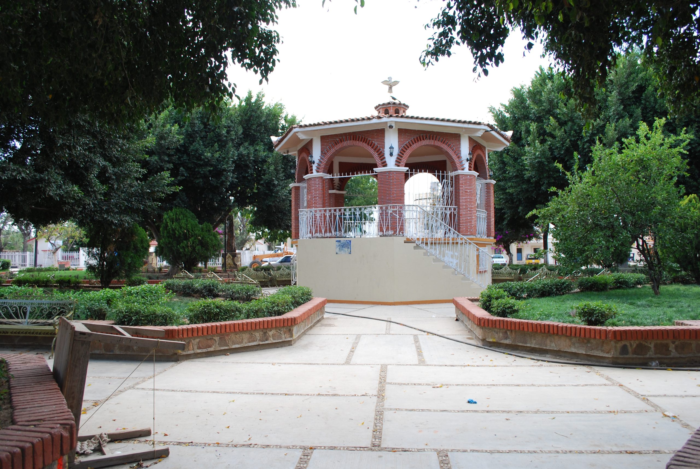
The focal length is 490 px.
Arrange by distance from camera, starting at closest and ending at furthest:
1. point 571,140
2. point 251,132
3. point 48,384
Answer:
point 48,384
point 571,140
point 251,132

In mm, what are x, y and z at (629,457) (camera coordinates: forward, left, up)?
(3408, -1947, -1549)

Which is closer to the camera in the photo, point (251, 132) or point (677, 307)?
point (677, 307)

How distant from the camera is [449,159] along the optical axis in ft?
49.1

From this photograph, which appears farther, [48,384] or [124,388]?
[124,388]

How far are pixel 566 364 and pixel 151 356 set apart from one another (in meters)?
5.49

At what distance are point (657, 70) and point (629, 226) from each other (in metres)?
4.54

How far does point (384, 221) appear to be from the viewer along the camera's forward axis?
13672 mm

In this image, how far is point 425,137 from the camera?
14492 millimetres

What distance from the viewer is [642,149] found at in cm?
973

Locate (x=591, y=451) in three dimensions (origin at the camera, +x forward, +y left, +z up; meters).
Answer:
(3.51, -1.73, -1.56)

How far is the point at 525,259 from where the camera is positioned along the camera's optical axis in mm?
66188

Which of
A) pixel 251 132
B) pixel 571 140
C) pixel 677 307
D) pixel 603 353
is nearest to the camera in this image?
pixel 603 353

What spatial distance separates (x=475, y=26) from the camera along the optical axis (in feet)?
20.1

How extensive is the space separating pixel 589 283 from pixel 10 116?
1300 centimetres

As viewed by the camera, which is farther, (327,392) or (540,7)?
(327,392)

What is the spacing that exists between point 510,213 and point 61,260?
150 feet

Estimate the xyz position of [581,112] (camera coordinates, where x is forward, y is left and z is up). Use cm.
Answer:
(621, -293, 155)

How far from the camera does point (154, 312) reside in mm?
6945

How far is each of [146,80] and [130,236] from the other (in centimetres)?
998

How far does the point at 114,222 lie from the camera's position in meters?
13.0

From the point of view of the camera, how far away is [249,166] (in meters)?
24.5

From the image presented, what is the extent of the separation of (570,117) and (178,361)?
60.1 feet
